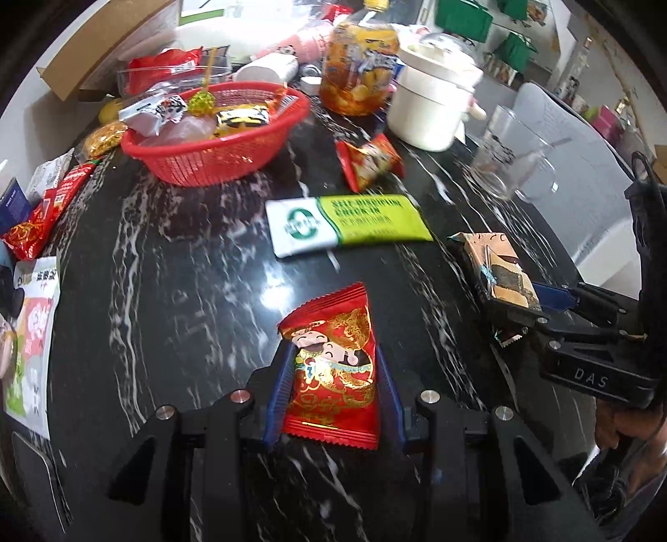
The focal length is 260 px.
[INFO] closer one (the small red packet at pixel <369, 163>, pixel <378, 390>): Pixel <378, 390>
[INFO] closer one (the white lidded pot at pixel <434, 113>, pixel <512, 207>): The white lidded pot at pixel <434, 113>
[INFO] closer one (the dark marble table at pixel <188, 292>, pixel <387, 190>): The dark marble table at pixel <188, 292>
[INFO] closer one (the red snack packet at pixel <334, 375>, the red basket at pixel <217, 163>): The red snack packet
[INFO] closer one (pixel <375, 85>, pixel <427, 90>): Pixel <427, 90>
[INFO] closer one (pixel <298, 482>, pixel <262, 194>): Pixel <298, 482>
